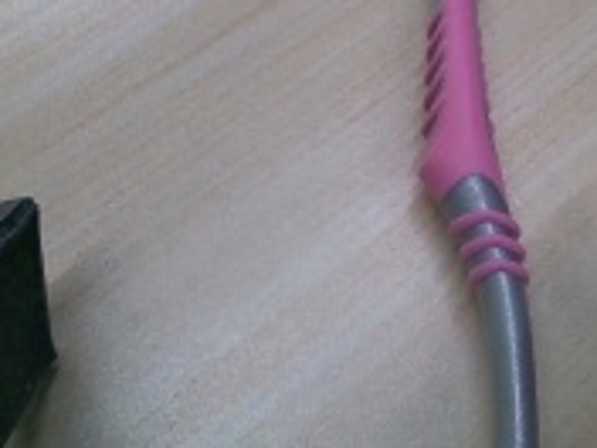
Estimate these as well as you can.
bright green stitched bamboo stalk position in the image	Bright green stitched bamboo stalk not visible.
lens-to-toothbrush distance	11.3cm.
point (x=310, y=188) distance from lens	11.4cm.
